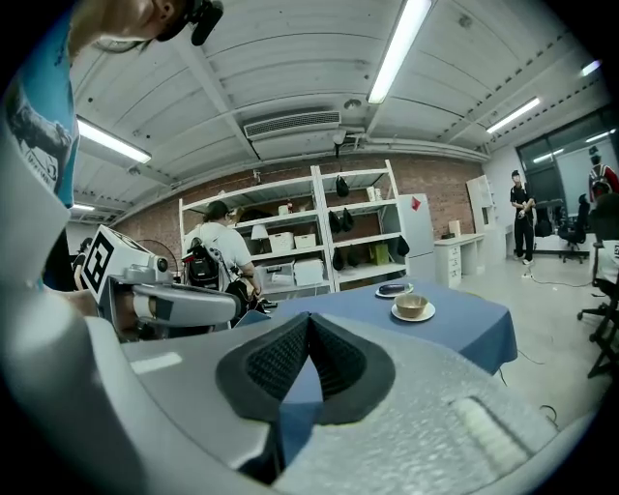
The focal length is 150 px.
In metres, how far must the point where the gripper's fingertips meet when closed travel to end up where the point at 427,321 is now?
0.49

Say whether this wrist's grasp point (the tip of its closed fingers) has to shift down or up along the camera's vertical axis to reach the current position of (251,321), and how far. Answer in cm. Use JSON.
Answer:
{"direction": "down", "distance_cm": 27.5}

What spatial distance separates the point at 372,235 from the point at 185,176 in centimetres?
385.0

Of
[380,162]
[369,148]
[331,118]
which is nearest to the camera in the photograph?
[331,118]

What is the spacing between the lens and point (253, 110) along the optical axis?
4.709 ft

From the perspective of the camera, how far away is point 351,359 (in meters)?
0.07

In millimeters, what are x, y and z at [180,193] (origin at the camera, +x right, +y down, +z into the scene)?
(-2612, -990, 2342)

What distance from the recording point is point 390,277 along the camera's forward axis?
2.10 meters

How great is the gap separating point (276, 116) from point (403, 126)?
2.16 m

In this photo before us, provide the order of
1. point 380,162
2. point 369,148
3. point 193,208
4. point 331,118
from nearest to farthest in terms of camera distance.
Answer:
point 331,118, point 193,208, point 369,148, point 380,162

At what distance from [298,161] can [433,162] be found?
277.0 cm

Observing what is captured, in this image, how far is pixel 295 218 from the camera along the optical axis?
5.585 ft

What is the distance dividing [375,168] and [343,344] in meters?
2.84

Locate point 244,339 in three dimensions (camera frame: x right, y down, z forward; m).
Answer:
(-0.034, 0.052, 0.065)

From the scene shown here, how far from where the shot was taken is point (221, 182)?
2318mm

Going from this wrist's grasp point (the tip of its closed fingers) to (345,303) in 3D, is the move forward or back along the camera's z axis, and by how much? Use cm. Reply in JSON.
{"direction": "forward", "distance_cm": 52.3}

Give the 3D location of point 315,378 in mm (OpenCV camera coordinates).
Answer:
(17, 306, 257)

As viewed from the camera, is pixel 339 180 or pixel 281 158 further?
pixel 281 158

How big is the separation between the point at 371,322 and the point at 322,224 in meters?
1.29

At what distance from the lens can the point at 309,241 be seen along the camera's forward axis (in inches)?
65.27

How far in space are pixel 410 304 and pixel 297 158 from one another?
2.40 meters

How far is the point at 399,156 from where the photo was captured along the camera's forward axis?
2272 mm

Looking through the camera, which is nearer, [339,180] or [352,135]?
[339,180]

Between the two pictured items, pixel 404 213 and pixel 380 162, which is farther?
pixel 380 162

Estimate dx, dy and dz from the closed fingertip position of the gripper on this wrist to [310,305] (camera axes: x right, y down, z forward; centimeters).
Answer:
(1.9, 25.2, 57.1)

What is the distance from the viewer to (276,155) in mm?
2100

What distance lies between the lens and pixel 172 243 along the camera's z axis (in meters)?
2.33
